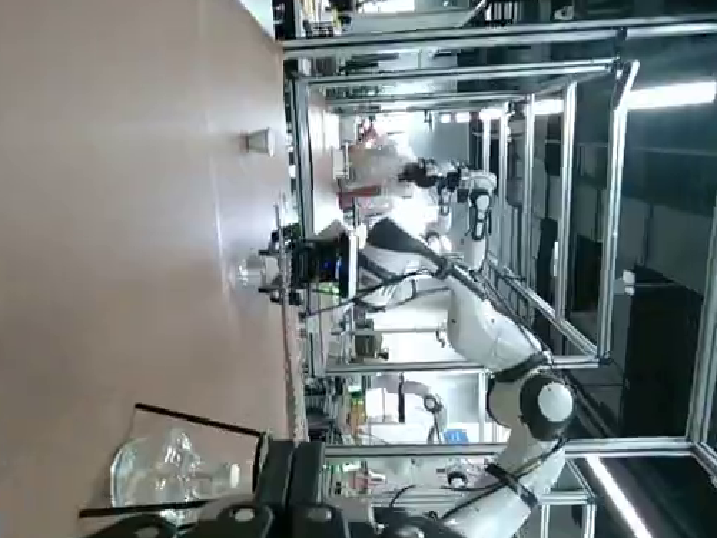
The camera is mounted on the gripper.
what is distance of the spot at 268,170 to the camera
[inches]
47.9

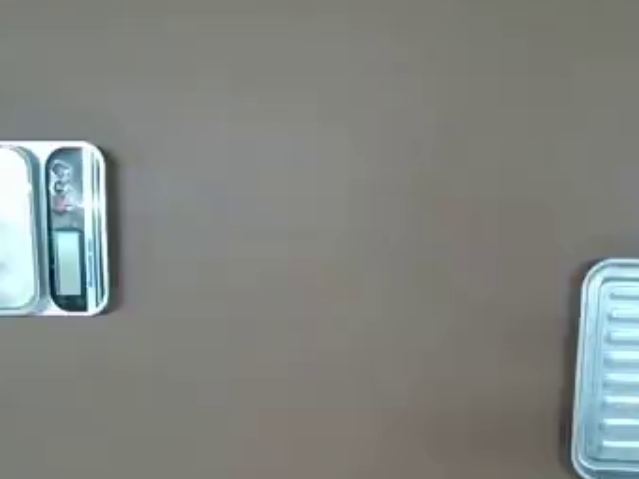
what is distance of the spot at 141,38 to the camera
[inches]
25.9

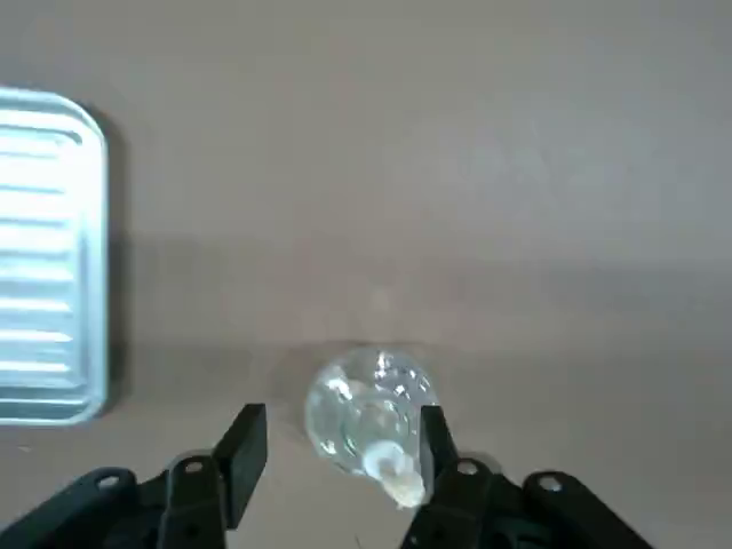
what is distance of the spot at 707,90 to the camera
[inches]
11.5

